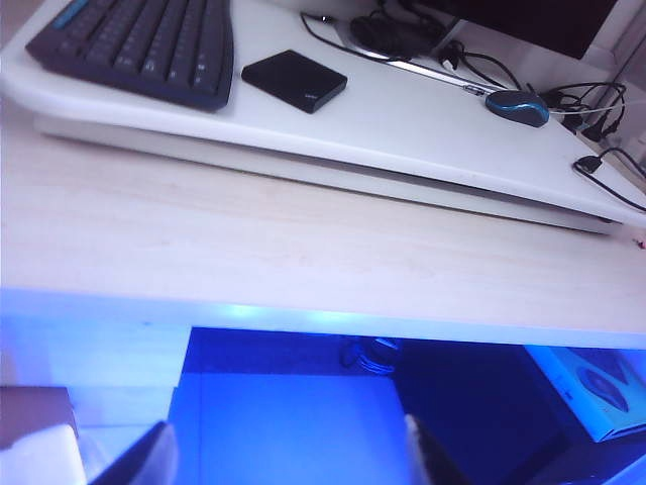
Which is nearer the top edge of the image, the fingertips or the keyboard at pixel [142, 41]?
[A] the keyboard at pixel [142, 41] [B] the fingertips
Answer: [A] the keyboard at pixel [142, 41]
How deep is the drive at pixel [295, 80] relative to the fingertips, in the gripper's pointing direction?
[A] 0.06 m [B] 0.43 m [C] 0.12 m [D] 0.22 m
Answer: [B] 0.43 m
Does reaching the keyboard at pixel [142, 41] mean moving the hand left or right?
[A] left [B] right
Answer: [A] left
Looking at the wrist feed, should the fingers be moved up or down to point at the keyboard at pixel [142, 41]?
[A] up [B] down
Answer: [A] up
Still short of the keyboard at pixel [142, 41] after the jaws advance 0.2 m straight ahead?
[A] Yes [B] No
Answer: [A] Yes
